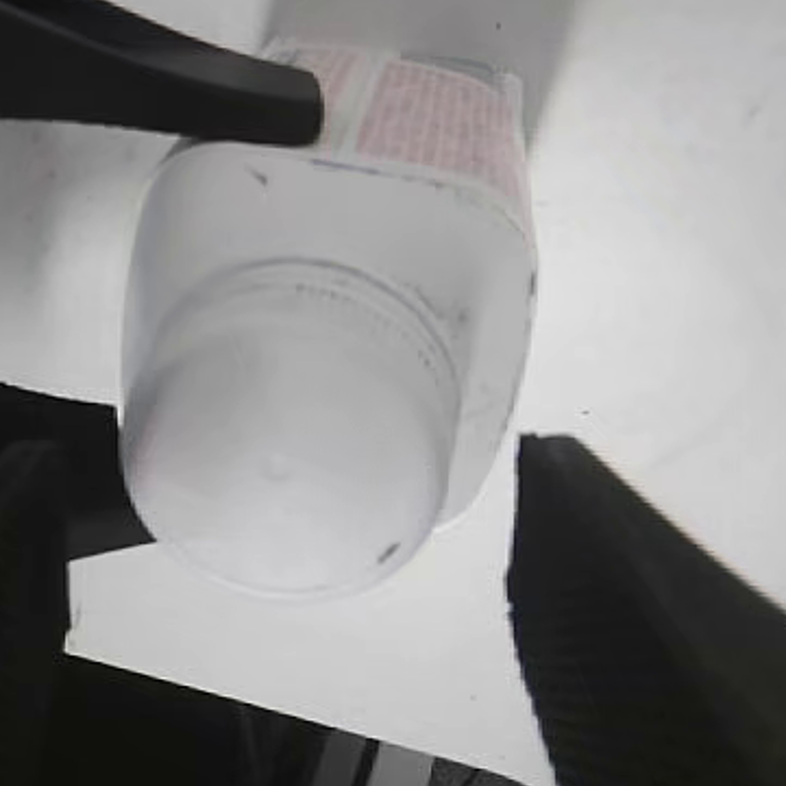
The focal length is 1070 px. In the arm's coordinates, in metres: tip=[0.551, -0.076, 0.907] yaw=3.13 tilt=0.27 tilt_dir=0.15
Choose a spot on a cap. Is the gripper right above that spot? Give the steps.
Cap: at (286, 469)
Spot straight below the gripper: (291, 517)
Offset right in the image ≈ 0.000 m
Offset up in the image ≈ 0.007 m
Image right, in the arm's axes = (cos(yaw), sin(yaw)) = (cos(3.13), sin(3.13)) = (-1.000, 0.012)
Image up, in the arm's axes = (-sin(yaw), cos(yaw)) = (-0.012, -1.000)
Move = offset right × image right + offset up × image up = 0.000 × (-1.000, 0.012) + 0.007 × (-0.012, -1.000) = (0.000, -0.007) m
Target = tip + move = (0.551, -0.076) + (0.000, -0.007) = (0.551, -0.083) m
Length of the move = √(0.000² + (-0.007)²) = 0.007 m
Lined up (within 0.02 m)? 0.007 < 0.02, so yes
